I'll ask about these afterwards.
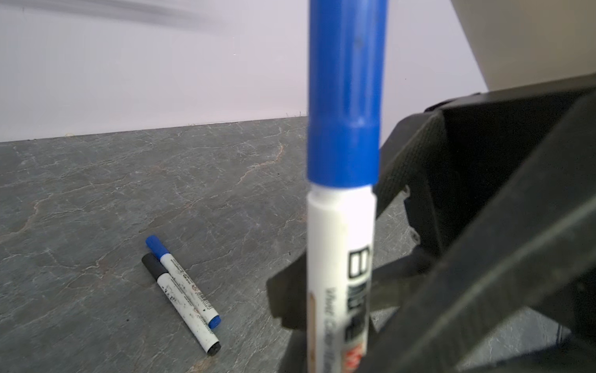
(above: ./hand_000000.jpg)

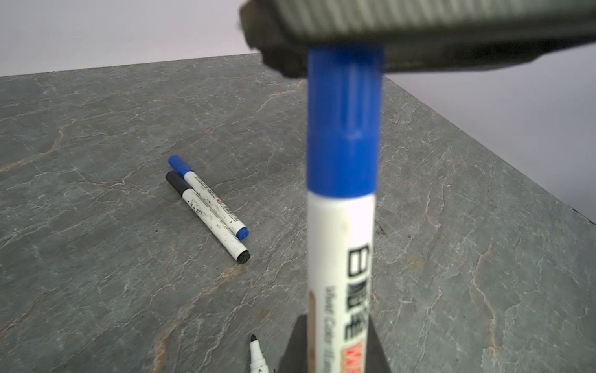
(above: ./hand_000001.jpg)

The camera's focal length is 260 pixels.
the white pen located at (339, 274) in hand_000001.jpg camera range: 0.049 metres.
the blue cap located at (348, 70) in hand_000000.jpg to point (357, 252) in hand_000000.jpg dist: 0.030 metres.
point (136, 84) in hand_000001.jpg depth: 0.445 metres.
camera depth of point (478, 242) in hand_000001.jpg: 0.336 metres.
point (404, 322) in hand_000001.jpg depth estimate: 0.257 metres.
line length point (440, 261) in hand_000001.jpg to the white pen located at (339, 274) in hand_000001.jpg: 0.316 metres.
